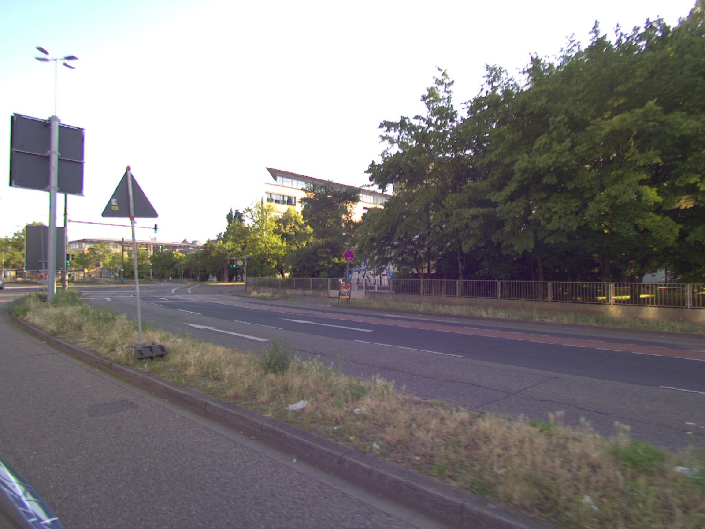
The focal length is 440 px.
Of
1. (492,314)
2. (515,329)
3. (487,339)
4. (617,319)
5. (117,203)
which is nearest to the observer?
(117,203)

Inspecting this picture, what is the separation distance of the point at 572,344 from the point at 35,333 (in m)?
12.5

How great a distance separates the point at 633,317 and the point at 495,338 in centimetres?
865

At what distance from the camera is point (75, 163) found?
724 inches

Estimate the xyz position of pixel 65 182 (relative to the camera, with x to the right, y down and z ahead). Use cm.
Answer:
(-1165, -324, 1811)

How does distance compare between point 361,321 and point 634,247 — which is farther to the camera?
point 634,247

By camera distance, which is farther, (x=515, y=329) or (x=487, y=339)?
(x=515, y=329)

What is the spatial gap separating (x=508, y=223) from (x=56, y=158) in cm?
1833

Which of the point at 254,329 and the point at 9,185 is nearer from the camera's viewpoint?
the point at 254,329

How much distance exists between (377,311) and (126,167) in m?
14.9

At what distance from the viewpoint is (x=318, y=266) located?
32.7m

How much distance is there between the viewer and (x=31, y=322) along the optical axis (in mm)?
11952

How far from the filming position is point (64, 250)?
20879mm

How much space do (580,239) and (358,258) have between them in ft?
42.0

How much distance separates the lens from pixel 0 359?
7.92 m

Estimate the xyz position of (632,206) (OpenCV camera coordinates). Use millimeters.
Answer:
(10295, -2059, 15871)

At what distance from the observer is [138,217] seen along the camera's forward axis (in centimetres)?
705

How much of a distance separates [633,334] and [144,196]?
13.0m

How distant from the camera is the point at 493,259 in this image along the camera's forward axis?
2460 cm

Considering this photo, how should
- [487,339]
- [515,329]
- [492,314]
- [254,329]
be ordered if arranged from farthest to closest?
[492,314] → [515,329] → [254,329] → [487,339]

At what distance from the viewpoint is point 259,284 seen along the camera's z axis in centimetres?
4015

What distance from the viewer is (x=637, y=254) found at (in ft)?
56.6

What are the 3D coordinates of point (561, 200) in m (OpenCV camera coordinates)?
(7.13, -2.11, 14.84)
